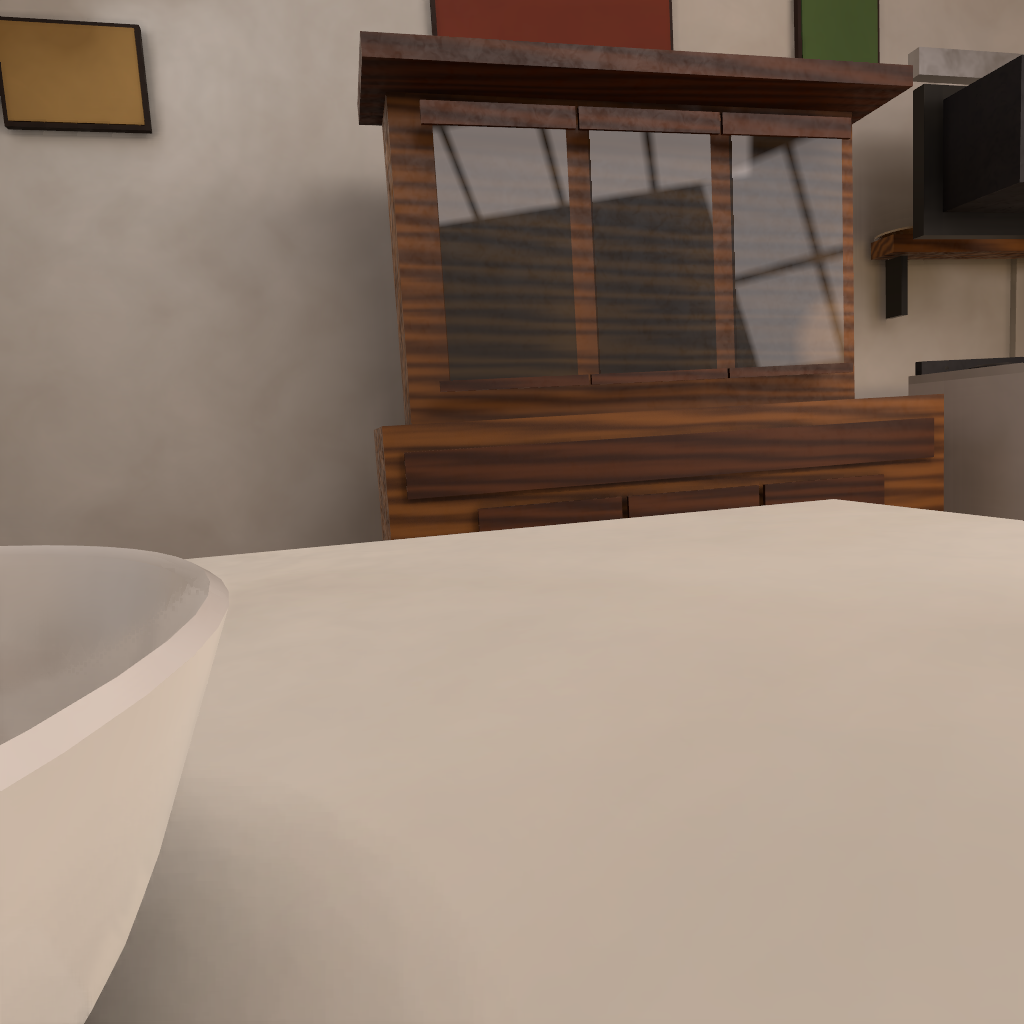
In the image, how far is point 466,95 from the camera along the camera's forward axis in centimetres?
204.3

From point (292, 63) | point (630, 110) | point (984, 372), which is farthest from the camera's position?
point (292, 63)

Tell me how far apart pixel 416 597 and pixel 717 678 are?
0.161m

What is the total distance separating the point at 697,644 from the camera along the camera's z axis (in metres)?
0.231

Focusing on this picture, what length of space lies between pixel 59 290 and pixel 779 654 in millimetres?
2799

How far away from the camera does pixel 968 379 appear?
238.7 centimetres

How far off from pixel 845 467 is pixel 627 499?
2.302 ft

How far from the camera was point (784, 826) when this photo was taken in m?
0.125

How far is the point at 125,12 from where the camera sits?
235.1cm

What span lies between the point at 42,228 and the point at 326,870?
2.878 m

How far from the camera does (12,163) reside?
231.8cm

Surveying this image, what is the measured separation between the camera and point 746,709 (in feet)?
0.580

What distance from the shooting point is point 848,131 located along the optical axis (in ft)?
7.288

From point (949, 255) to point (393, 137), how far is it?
2.437 meters

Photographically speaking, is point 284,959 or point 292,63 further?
point 292,63

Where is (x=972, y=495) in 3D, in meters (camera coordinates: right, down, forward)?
(1.555, -0.056, 2.410)

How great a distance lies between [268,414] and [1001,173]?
2587 mm

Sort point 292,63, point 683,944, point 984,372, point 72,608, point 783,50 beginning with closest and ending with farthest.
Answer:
1. point 683,944
2. point 72,608
3. point 984,372
4. point 292,63
5. point 783,50

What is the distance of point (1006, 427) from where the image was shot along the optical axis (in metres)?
2.265

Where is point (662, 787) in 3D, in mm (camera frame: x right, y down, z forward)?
(30, 55, 141)

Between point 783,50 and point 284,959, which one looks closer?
point 284,959

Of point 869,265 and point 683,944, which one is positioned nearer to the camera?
point 683,944

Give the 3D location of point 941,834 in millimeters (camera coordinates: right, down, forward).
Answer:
(72, 54, 120)
